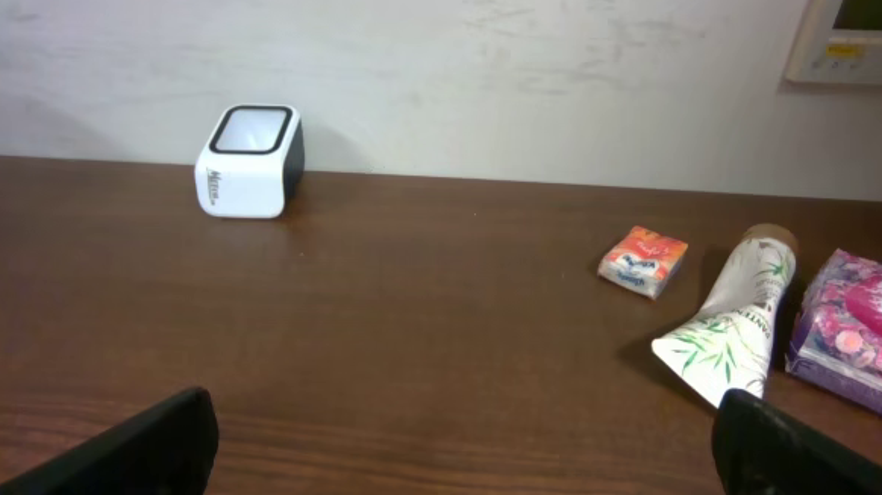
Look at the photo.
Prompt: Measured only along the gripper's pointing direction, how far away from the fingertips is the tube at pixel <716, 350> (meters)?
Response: 0.186 m.

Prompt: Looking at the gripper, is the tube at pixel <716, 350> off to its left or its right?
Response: Right.

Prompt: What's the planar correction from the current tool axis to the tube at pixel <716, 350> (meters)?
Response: 0.165 m to the right, then 0.127 m down.

